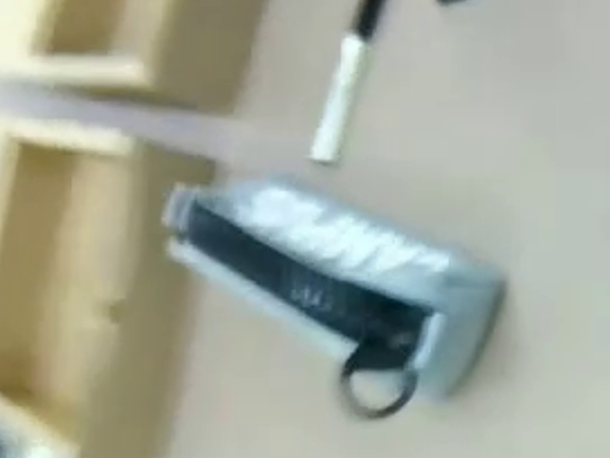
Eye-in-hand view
Tell me how far into the scene point x=469, y=454 sits, measured from the camera.
Maybe 45.3 cm.
Tell me how far into the scene point x=496, y=214 sits, measured from the camera.
Maybe 47.1 cm.
Tell me how far into the scene point x=256, y=169 sits, measured from the camera.
Maybe 60.6 cm.
Tell me how far into the scene point x=252, y=70 sits, measured from the camera.
Maybe 62.9 cm.
Tell me how far into the scene point x=12, y=88 sits, measured from the camera.
Maybe 89.8 cm.
Tell me how far into the scene point x=122, y=93 sits, measured from the camera.
Maybe 63.5 cm.
If I'm looking through this camera, how far away is point x=5, y=292?
70.1 cm, roughly.
What is the Euclidean distance between point x=469, y=454 and point x=12, y=88?
It comes to 68.8 cm.
